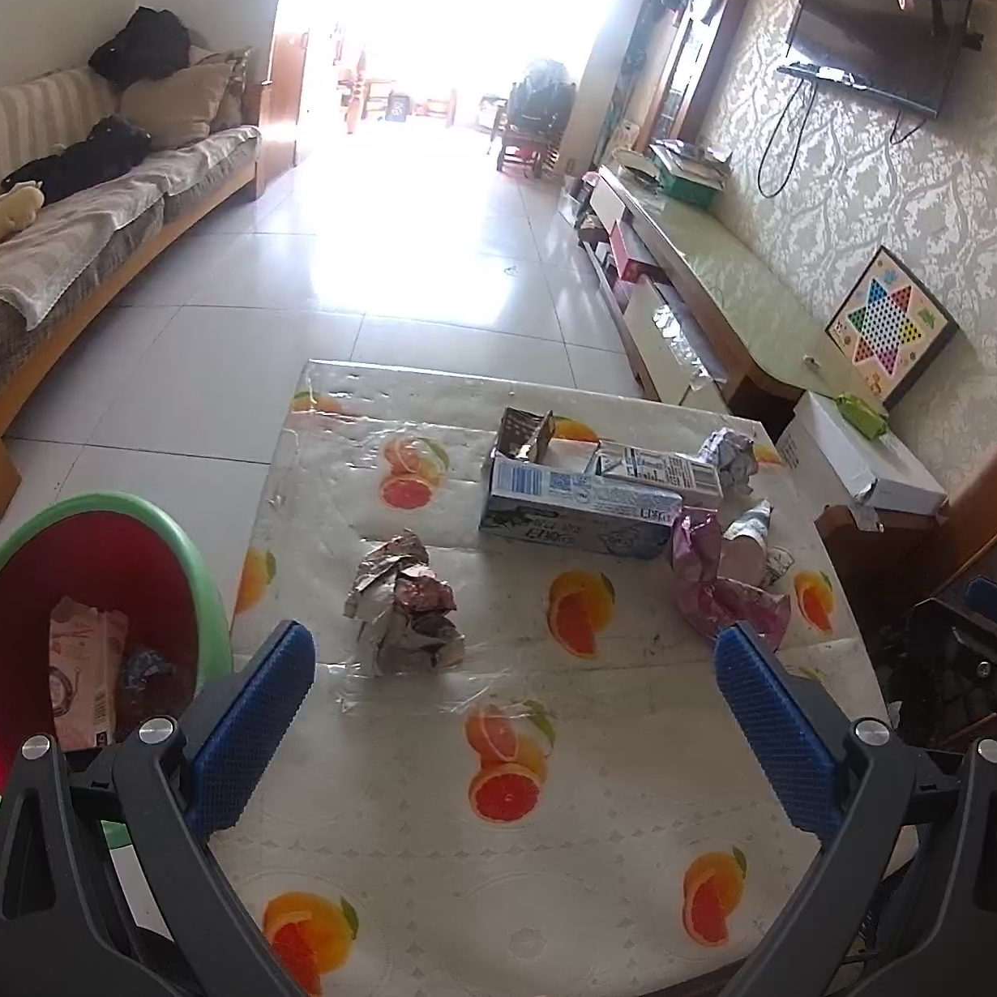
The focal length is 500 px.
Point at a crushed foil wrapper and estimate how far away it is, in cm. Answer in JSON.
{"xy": [400, 600], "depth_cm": 27.3}
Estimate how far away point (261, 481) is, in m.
0.88
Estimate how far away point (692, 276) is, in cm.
106.0
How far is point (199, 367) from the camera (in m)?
1.04
